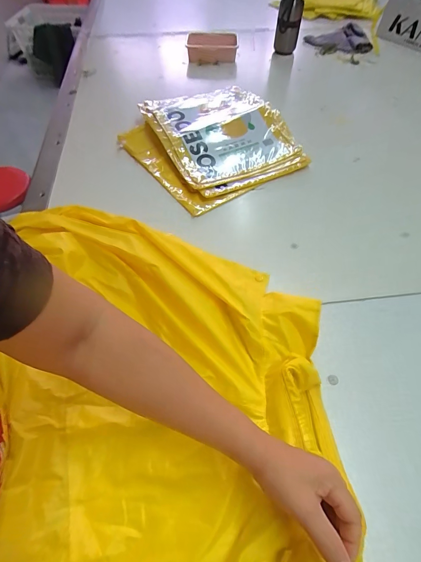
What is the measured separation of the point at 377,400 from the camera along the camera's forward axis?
1.324 ft

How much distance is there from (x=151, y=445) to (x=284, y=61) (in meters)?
1.23

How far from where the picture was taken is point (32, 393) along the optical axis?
1.221 feet

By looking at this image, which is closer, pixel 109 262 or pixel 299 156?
pixel 109 262

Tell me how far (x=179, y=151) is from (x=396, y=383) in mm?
592

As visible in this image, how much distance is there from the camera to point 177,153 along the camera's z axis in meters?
0.66

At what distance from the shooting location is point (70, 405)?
374 millimetres

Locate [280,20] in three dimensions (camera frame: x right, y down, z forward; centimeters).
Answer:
(23.4, -86.7, 98.7)

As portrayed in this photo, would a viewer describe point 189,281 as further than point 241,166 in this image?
No

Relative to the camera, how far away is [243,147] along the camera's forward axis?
2.231 ft

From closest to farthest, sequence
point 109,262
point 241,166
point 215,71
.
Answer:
point 109,262
point 241,166
point 215,71

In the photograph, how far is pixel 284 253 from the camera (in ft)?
1.81

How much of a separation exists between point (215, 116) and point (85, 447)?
26.58 inches

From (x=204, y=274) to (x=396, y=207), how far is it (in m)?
0.41

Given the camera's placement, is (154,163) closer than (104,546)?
No

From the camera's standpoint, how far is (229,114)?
2.310 ft

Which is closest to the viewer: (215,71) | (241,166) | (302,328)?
(302,328)

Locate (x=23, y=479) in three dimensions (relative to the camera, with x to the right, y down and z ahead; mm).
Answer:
(-205, 217, 326)

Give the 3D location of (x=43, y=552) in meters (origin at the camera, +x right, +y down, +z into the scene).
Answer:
(-0.167, 0.272, 0.297)

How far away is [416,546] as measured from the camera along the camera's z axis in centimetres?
31.9

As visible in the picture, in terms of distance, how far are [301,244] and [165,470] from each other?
1.374ft

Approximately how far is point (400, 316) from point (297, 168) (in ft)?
1.23

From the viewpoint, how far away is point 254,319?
17.14 inches
